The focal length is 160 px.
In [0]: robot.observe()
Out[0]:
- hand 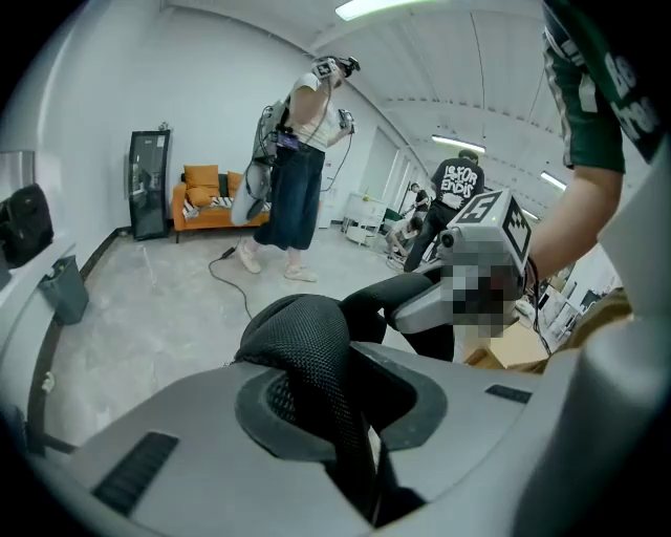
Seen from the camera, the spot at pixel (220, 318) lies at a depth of seventy-seven centimetres.
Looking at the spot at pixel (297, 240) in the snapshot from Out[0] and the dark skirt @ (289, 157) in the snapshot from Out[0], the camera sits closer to the dark skirt @ (289, 157) in the snapshot from Out[0].
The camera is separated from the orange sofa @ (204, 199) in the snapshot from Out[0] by one hundred twenty-six centimetres.
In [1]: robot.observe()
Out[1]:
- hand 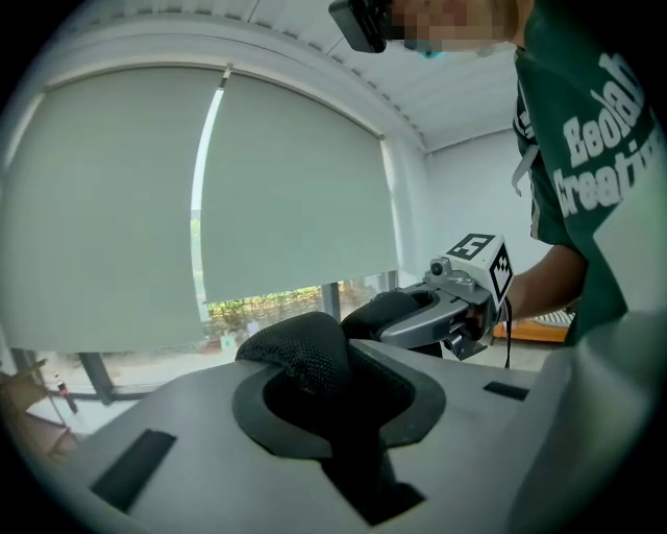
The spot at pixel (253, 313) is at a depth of one hundred two centimetres.
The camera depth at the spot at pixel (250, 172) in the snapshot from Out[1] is eighty-eight centimetres.
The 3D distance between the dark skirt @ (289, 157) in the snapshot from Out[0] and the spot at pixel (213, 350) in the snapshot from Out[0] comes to one hundred twelve centimetres.
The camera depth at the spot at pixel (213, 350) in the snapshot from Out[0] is sixty centimetres.
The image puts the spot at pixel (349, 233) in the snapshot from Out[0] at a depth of three hundred two centimetres.
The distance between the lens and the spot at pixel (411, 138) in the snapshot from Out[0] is four hundred eighteen centimetres.
